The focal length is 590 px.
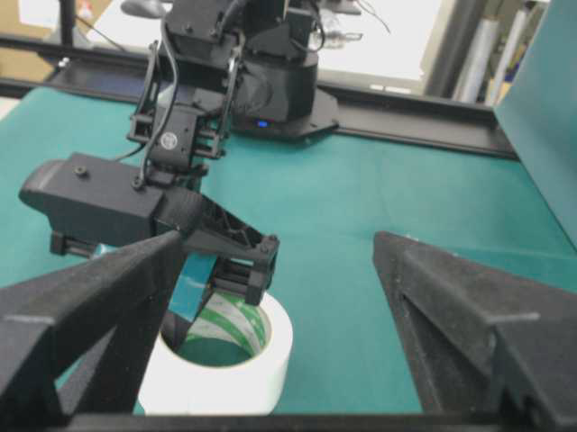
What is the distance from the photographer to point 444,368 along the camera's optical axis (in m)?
0.122

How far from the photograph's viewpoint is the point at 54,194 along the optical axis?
0.314 metres

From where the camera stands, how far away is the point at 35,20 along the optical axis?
3.138 meters

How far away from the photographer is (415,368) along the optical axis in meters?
0.127

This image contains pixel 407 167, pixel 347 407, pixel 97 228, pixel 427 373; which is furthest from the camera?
pixel 407 167

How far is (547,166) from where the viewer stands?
876mm

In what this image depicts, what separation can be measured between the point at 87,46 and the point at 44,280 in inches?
40.68

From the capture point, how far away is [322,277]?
0.600 m

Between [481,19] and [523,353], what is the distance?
419.5 centimetres

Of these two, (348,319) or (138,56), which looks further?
(138,56)

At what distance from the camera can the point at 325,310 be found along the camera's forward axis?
21.91 inches

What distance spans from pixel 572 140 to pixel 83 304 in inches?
33.91

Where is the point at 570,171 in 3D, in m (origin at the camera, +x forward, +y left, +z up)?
(0.816, -0.398, 0.074)

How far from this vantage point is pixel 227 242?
34.6 centimetres

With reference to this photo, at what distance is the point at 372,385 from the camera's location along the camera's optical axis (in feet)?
1.598

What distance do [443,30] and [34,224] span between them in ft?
12.185

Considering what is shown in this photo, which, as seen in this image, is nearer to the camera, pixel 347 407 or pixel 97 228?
pixel 97 228

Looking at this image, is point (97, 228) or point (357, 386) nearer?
point (97, 228)

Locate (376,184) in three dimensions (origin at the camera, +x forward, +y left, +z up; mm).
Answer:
(798, -125, 54)

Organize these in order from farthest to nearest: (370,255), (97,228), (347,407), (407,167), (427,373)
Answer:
(407,167) → (370,255) → (347,407) → (97,228) → (427,373)

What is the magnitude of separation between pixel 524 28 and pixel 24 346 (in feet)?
14.189

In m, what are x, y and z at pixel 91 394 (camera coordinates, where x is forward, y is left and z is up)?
(0.118, 0.039, -0.034)

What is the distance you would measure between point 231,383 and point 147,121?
0.543 ft
